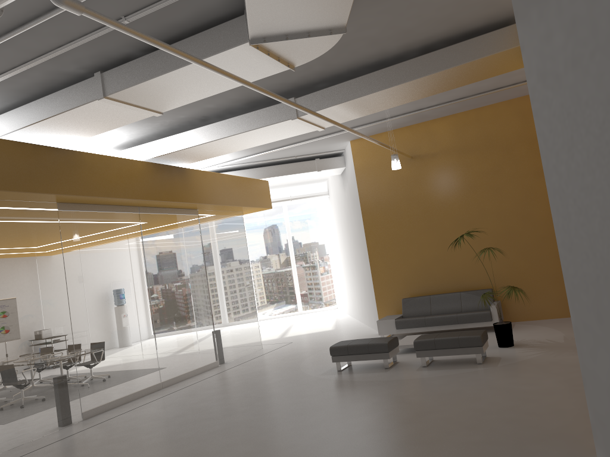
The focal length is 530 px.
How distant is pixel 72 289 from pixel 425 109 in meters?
7.17

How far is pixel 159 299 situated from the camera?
9675mm

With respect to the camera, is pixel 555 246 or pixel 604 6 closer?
pixel 604 6

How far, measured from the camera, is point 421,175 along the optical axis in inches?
457

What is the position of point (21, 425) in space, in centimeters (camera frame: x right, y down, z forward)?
(-374, 260, 696)

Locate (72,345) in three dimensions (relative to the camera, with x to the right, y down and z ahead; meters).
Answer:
(-3.46, 1.74, 7.86)

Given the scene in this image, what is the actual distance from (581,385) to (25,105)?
24.9 feet

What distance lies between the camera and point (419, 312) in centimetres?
1112

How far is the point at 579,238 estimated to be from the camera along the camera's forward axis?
379 cm

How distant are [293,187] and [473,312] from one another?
9.21 m

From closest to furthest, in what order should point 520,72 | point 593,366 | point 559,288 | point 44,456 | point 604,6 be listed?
point 604,6 → point 593,366 → point 44,456 → point 520,72 → point 559,288

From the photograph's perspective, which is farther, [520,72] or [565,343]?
[520,72]

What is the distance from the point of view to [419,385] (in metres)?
6.86

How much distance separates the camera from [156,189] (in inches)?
368

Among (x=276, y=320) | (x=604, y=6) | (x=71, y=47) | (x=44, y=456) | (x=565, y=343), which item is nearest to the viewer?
(x=604, y=6)

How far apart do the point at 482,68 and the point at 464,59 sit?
0.46 meters

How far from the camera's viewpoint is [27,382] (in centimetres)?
714

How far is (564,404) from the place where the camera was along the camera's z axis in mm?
5290

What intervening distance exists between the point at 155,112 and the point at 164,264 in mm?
3703

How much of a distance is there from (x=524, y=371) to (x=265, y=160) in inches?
320

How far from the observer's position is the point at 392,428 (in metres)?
5.37

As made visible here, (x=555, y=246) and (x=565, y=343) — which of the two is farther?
(x=555, y=246)

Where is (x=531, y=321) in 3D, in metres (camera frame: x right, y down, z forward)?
(4.54, 1.86, 10.59)
